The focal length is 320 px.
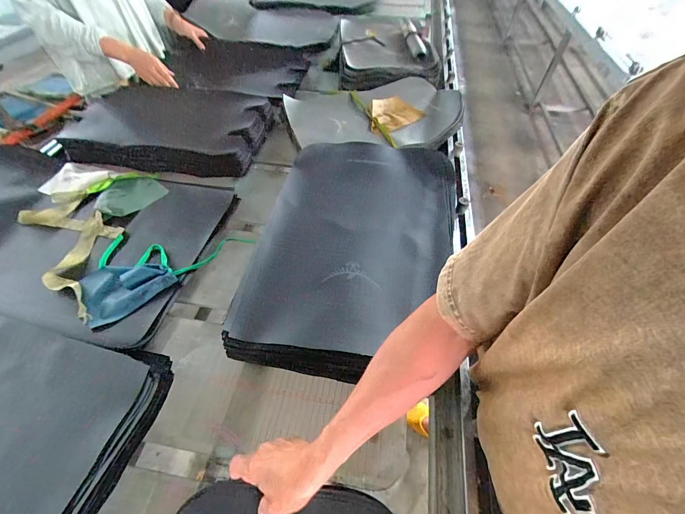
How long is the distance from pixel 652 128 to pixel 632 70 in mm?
1233

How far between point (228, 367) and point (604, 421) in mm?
474

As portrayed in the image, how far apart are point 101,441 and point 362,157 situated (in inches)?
25.15

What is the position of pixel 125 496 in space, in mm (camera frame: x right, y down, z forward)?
(-278, 308, 408)

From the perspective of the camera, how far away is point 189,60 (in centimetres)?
126.8

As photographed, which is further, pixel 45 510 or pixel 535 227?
pixel 45 510

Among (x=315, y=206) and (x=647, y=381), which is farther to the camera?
(x=315, y=206)

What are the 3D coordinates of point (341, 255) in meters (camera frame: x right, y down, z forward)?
(-0.002, -0.002, 0.528)

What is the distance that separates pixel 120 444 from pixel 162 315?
0.22 metres

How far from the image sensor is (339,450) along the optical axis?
0.34m

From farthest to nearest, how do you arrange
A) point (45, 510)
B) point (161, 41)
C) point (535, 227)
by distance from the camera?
point (161, 41), point (45, 510), point (535, 227)

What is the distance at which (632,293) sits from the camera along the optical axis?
0.17 metres

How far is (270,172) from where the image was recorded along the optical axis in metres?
0.83

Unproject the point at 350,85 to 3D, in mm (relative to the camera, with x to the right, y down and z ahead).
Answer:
(26, -579, 1071)

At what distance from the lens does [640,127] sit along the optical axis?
0.570 ft

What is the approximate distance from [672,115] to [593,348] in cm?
13.4

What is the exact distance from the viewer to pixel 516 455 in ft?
0.97

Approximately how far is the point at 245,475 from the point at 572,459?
1.085 ft

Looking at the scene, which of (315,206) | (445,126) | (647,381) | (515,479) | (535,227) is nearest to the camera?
(647,381)

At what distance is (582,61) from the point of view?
6.772 ft

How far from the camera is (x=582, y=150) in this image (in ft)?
0.69

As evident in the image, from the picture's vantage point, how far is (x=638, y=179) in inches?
6.80
